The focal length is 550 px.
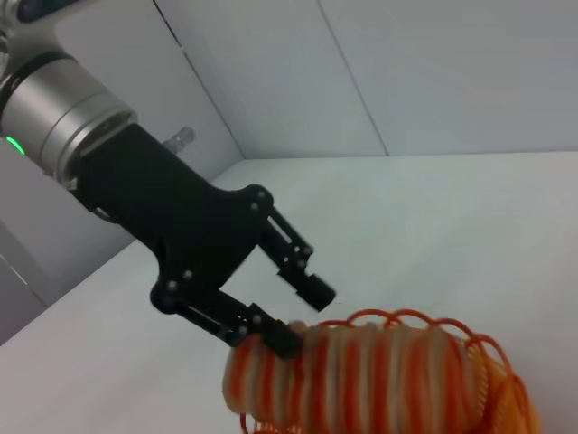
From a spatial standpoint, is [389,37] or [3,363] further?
[3,363]

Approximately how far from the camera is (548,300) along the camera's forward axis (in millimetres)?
376

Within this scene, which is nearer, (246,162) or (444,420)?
(444,420)

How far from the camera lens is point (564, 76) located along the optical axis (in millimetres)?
469

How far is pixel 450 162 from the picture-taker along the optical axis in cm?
60.8

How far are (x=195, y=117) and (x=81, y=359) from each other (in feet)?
1.61

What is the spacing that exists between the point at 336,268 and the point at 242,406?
10.79 inches

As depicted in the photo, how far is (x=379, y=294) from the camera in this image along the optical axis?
0.48 m

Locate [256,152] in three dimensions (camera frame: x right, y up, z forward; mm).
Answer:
(-71, 120, 990)

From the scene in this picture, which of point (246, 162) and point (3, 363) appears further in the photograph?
point (246, 162)

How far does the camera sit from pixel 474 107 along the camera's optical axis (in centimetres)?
55.5

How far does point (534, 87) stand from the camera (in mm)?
494

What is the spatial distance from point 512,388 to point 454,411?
0.128 feet

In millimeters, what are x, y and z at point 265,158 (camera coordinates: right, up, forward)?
(-52, 106, 972)

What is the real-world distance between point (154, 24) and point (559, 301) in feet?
2.63

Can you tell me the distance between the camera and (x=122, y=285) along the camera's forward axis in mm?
804

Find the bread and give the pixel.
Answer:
(361, 374)

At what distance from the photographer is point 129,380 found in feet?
1.87
